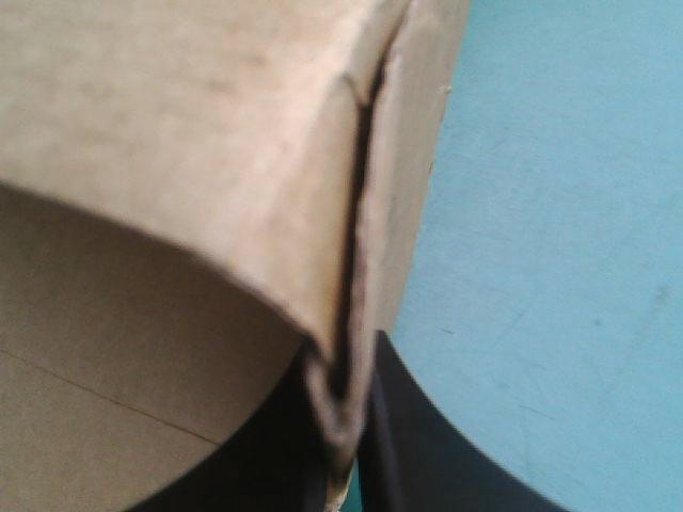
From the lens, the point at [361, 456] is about 3.9 inches away.
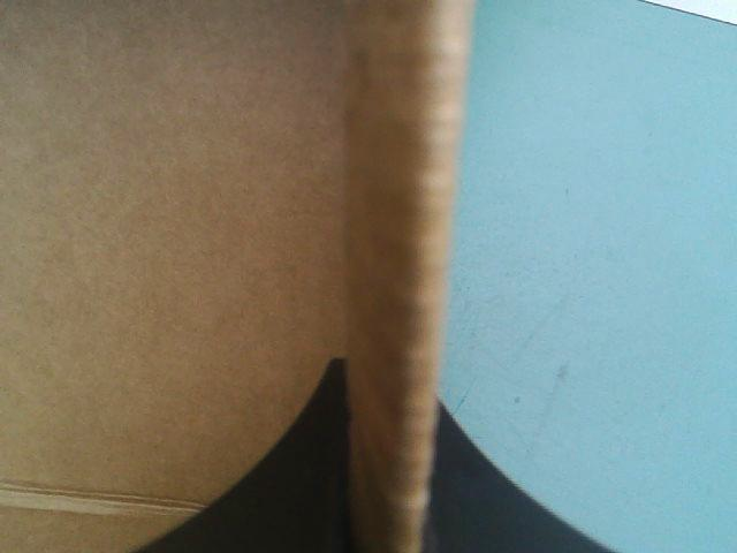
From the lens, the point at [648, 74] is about 19.7 inches away.
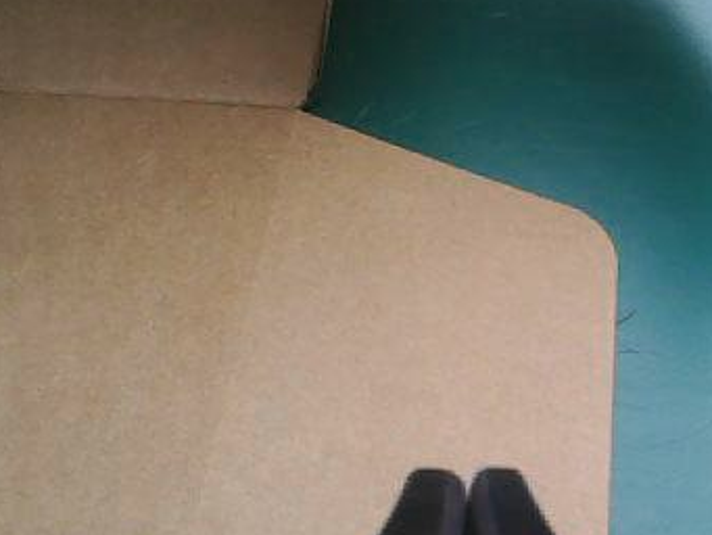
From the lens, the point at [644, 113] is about 11.8 inches away.
